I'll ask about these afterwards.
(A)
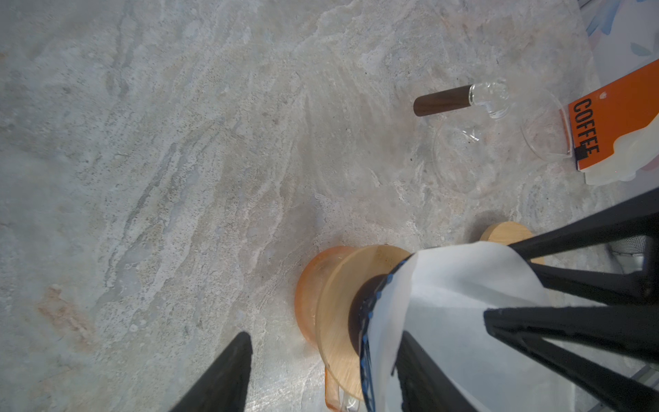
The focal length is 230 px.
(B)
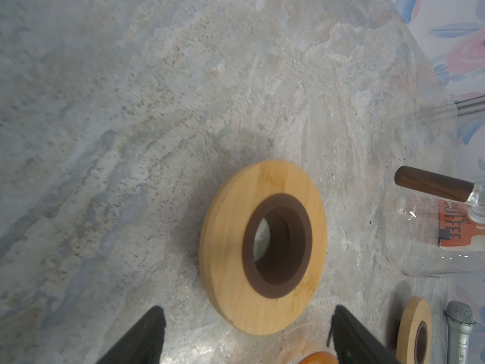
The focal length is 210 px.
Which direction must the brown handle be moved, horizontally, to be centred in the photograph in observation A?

left

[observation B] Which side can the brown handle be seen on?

right

